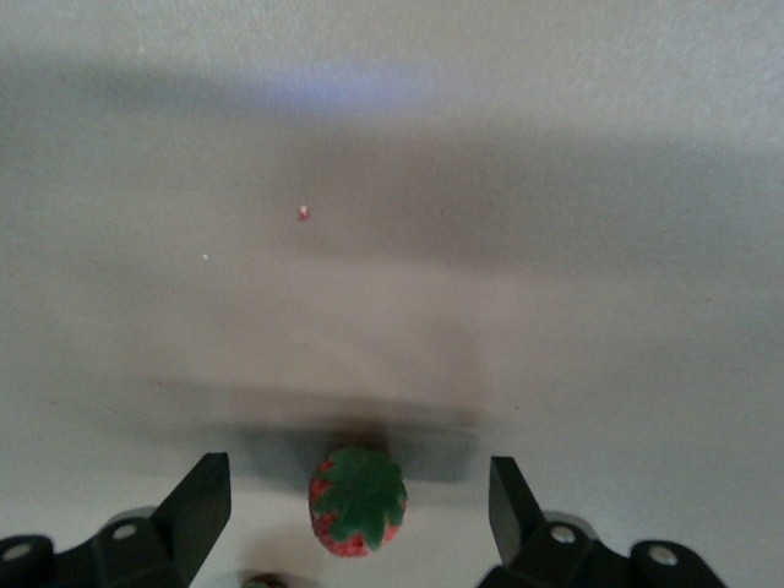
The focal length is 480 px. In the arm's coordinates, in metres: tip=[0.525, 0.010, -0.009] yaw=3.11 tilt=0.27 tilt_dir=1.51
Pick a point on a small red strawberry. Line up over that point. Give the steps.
Small red strawberry: at (358, 496)
Spot straight below the gripper: (363, 468)
Error right in the picture: about 0.001 m
Error up in the picture: about 0.012 m (measured parallel to the ground, though from here the point appears below the landing spot)
Picture right, in the arm's axes = (cos(yaw), sin(yaw)) = (cos(3.11), sin(3.11)) = (-1.000, 0.032)
Picture up, in the arm's axes = (-sin(yaw), cos(yaw)) = (-0.032, -1.000)
Move = error right * picture right + error up * picture up = 0.001 * (-1.000, 0.032) + 0.012 * (-0.032, -1.000) = (-0.001, -0.012) m
Target = tip + move = (0.525, 0.010) + (-0.001, -0.012) = (0.524, -0.002) m
Distance to move = sqrt((-0.001)^2 + (-0.012)^2) = 0.012 m
Lined up before the move (within 0.02 m)? 0.012 < 0.02, so yes
